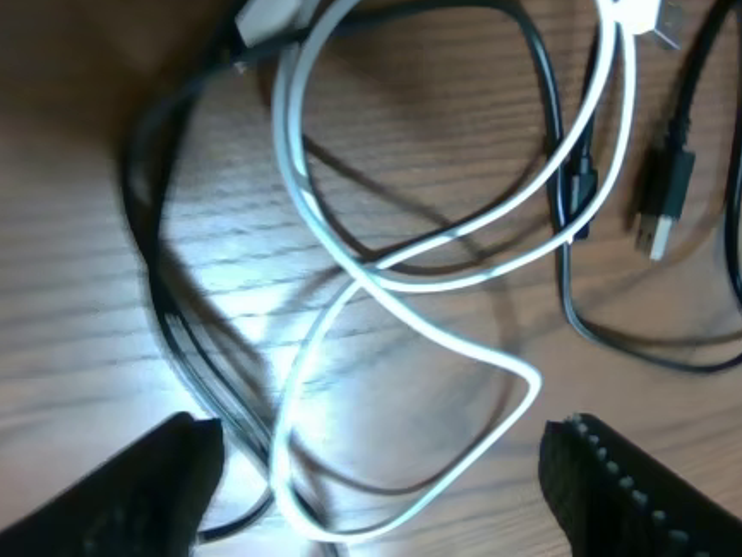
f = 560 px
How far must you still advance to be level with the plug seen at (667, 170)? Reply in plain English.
9.5cm or so.
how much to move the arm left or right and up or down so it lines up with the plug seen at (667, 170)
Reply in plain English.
8.8cm right and 1.9cm up in the end effector's frame.
